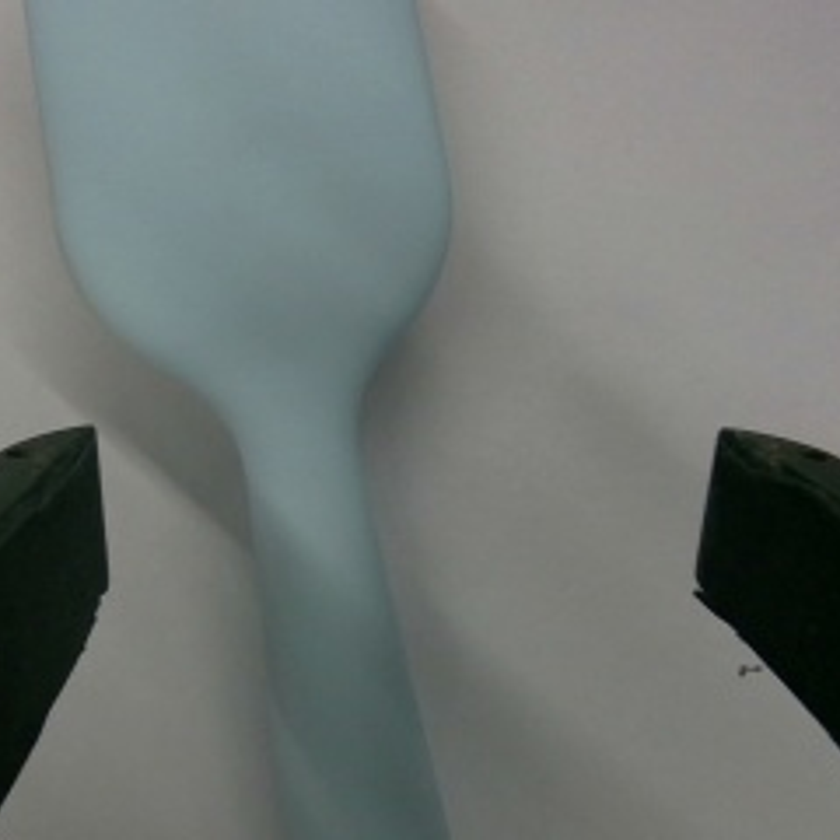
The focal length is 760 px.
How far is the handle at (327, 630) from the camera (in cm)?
12.9
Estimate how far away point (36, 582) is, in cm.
7.5
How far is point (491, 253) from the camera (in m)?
0.173
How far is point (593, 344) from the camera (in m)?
0.170
